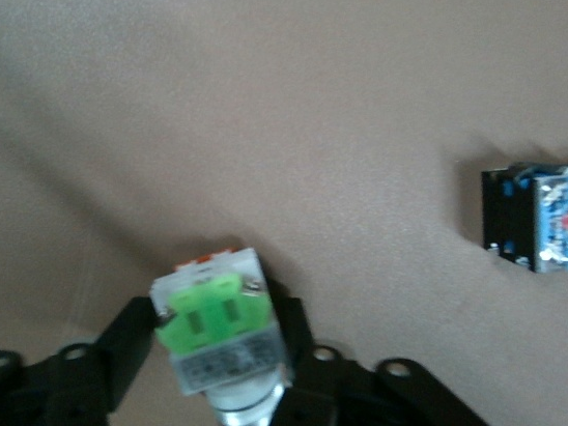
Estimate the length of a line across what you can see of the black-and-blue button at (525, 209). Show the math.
True size ≈ 3.6 cm
Opposite edges: (525, 164), (525, 266)
Size in the image = 266 − 164 = 102 px
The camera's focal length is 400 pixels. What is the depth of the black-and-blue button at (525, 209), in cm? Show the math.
Depth = focal length × true size / size in the image = 400 × 3.6 / 102 = 14.1 cm
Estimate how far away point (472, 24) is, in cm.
14.9
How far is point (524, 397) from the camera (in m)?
0.169
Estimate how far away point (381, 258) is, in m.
0.157
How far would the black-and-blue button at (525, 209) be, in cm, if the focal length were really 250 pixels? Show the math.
Depth = focal length × true size / size in the image = 250 × 3.6 / 102 = 8.8 cm
